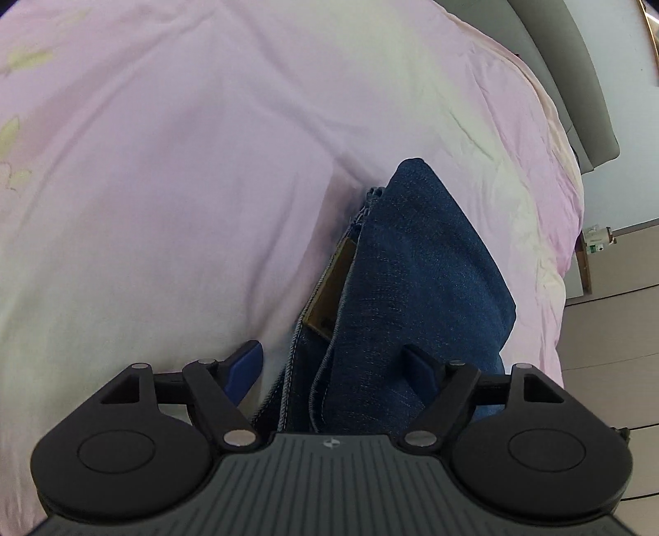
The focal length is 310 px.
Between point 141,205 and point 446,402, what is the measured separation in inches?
5.95

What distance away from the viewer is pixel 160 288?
13.0 centimetres

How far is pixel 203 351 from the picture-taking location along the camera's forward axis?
142 mm

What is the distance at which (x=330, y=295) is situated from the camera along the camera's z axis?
18.5 centimetres

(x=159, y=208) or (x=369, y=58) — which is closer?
(x=159, y=208)

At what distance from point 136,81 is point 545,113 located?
3.264ft

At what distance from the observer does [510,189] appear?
48.6cm

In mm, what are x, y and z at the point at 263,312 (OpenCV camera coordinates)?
(-37, 22, 164)

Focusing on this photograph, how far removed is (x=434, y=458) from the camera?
5.3 centimetres

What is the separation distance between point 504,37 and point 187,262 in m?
1.05

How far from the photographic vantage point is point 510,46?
0.62 meters

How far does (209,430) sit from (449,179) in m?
0.37

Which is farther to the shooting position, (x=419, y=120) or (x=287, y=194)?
(x=419, y=120)

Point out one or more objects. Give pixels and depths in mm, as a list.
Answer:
- pink bedspread [165, 165]: 136 mm

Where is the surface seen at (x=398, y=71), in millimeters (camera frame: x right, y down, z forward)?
(88, -263, 334)

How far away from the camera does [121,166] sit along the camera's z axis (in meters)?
0.12

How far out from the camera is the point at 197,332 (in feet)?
0.46

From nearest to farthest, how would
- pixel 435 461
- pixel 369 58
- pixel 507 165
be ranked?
pixel 435 461 < pixel 369 58 < pixel 507 165
